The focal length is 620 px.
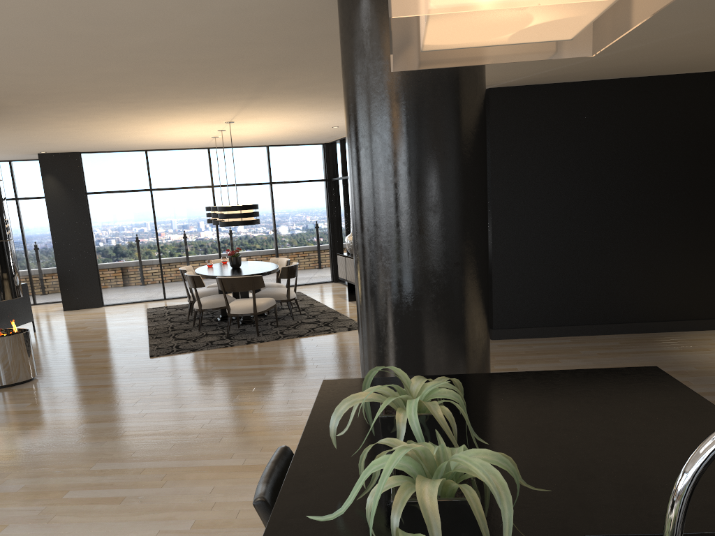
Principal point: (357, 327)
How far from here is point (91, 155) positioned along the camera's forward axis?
1083 centimetres

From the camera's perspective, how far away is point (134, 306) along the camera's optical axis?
36.3 feet

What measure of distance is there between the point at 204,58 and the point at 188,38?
57 cm

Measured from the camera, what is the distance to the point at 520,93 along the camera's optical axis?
6.49 meters

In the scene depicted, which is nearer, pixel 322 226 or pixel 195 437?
pixel 195 437

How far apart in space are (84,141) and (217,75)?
5.05 m

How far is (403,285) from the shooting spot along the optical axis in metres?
3.10

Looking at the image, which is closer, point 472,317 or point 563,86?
point 472,317

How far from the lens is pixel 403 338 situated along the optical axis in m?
3.16

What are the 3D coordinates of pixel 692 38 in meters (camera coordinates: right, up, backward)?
(2.57, 2.22, -4.73)

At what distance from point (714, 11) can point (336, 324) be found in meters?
5.47

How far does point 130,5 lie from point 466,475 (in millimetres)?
3115

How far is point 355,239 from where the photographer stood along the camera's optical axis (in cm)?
318

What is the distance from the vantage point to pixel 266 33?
3857mm

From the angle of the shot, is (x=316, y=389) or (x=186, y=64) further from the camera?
(x=316, y=389)

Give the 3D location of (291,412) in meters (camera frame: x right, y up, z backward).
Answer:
(-0.54, -0.70, -5.09)

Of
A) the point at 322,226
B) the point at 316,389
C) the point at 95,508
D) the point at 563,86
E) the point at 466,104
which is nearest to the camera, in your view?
the point at 466,104

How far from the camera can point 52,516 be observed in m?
3.58

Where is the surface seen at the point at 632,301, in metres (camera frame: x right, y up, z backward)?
(3.07, 0.28, -6.88)

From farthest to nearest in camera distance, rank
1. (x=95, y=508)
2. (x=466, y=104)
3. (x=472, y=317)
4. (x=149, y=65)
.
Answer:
(x=149, y=65), (x=95, y=508), (x=472, y=317), (x=466, y=104)

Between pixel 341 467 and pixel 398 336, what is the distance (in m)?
1.69

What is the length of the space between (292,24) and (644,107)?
4385 millimetres

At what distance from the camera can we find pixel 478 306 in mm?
3362
